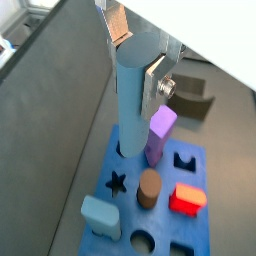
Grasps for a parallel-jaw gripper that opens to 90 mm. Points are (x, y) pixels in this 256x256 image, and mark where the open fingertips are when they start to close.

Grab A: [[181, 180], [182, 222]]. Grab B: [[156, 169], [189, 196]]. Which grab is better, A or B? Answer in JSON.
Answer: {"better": "A", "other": "finger_hits_object"}

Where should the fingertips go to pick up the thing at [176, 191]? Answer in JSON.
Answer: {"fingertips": [[168, 181], [203, 224]]}

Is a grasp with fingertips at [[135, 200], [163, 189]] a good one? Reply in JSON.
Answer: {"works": true}

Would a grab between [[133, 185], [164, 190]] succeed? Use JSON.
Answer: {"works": true}

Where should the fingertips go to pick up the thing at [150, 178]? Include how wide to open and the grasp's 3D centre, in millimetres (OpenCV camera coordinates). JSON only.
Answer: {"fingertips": [[133, 183], [164, 198]], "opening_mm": 62, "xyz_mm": [47, 91, 307]}

